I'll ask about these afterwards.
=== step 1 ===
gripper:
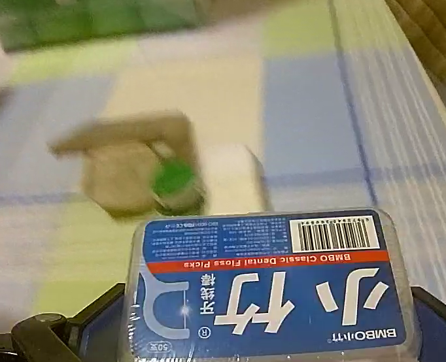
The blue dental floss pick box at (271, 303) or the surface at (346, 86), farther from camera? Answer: The surface at (346, 86) is the more distant one.
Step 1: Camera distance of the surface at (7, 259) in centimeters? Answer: Its depth is about 32.2 centimetres.
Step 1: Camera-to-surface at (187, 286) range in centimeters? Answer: Roughly 12.2 centimetres from the viewpoint.
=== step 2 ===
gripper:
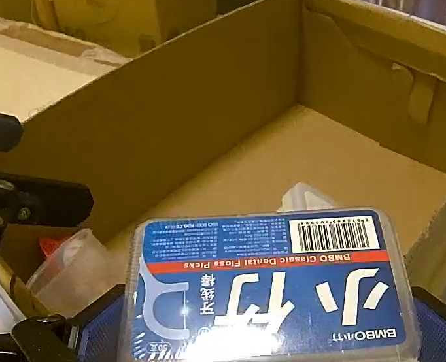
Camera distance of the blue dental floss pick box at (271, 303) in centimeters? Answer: Maybe 11.6 centimetres.
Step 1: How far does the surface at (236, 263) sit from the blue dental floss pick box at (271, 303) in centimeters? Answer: ~1.5 centimetres
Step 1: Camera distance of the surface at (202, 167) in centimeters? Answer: Its depth is about 36.3 centimetres.
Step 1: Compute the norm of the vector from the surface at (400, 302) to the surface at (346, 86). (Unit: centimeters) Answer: Looks like 33.1 centimetres.
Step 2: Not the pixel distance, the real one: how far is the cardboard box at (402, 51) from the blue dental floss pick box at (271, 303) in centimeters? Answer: ~30.3 centimetres
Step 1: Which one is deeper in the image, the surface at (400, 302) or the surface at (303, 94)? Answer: The farther one is the surface at (303, 94).
